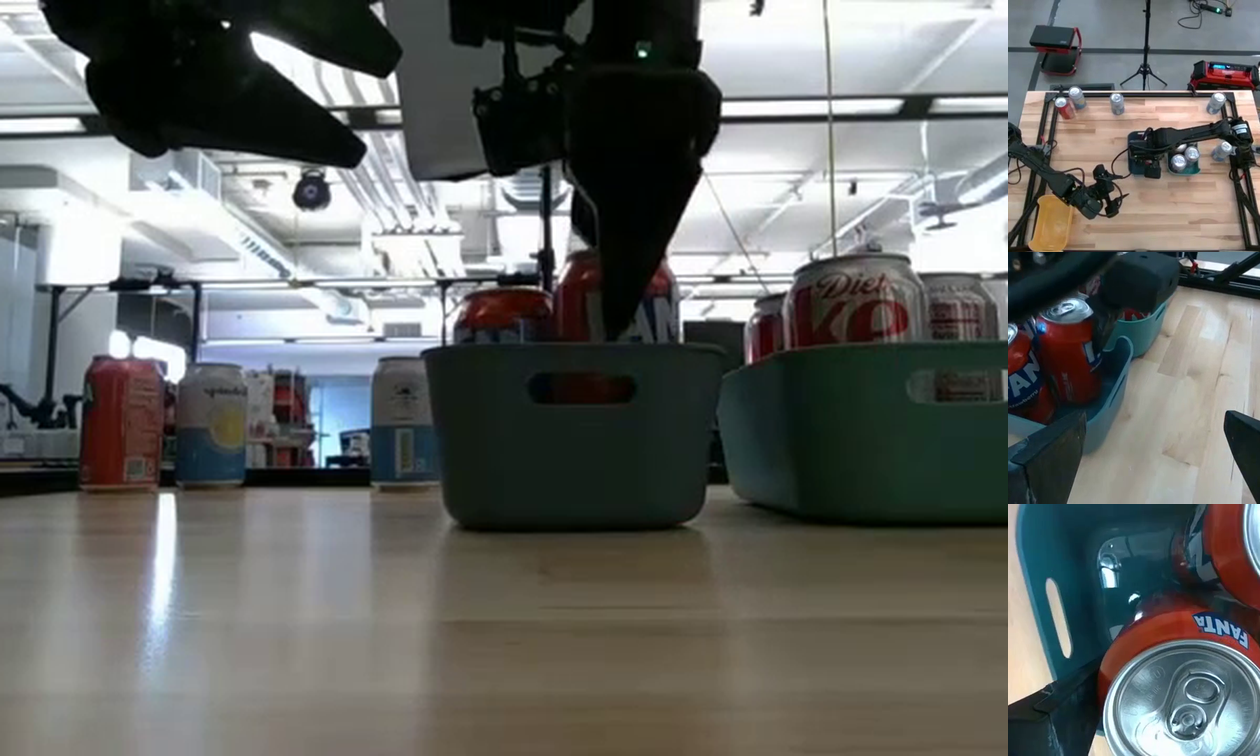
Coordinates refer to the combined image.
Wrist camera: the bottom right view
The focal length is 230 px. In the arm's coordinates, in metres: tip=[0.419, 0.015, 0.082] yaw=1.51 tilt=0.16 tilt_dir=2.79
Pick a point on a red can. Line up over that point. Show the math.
Red can: pixel (1188, 692)
Spot straight below the gripper: (1185, 668)
Gap right in the picture ≈ -0.004 m
Gap up in the picture ≈ 0.006 m, ignoring height (the point only appears below the landing spot because of the viewpoint)
Picture right, in the arm's axes = (cos(yaw), sin(yaw)) = (cos(1.51), sin(1.51)) = (0.061, 0.998)
Picture up, in the arm's axes = (-sin(yaw), cos(yaw)) = (-0.998, 0.061)
Move = gap right · picture right + gap up · picture up = -0.004 · (0.061, 0.998) + 0.006 · (-0.998, 0.061) = (-0.006, -0.004) m
Target = tip + move = (0.419, 0.015) + (-0.006, -0.004) = (0.413, 0.011) m
Distance to move = √((-0.006)² + (-0.004)²) = 0.007 m
Lined up before moving (within 0.02 m)? 0.007 < 0.02, so yes
